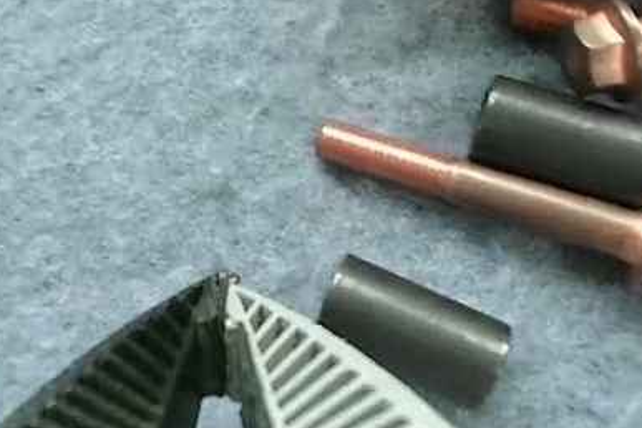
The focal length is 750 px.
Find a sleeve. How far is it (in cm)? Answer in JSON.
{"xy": [413, 327], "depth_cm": 13.9}
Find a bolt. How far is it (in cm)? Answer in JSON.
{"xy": [501, 199], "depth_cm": 14.8}
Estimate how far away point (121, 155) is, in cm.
17.0
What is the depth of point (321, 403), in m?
0.098
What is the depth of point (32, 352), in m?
0.164
